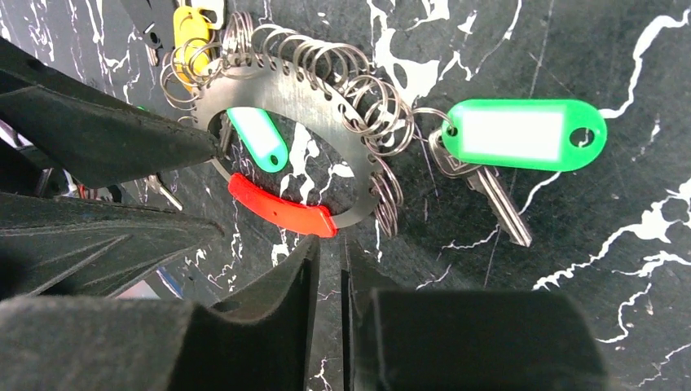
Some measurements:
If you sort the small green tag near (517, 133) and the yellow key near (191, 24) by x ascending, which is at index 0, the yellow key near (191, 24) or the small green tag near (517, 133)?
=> the yellow key
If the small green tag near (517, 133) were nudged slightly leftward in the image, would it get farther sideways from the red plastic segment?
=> no
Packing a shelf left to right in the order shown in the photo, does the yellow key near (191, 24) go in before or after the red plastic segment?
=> before
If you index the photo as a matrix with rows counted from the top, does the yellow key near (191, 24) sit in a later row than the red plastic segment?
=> no
